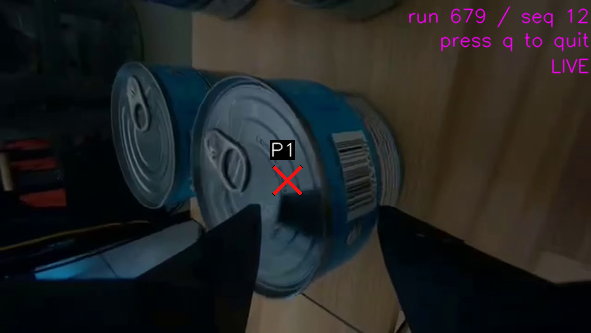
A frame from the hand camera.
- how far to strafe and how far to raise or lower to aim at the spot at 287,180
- left 0.5 in, up 0.6 in
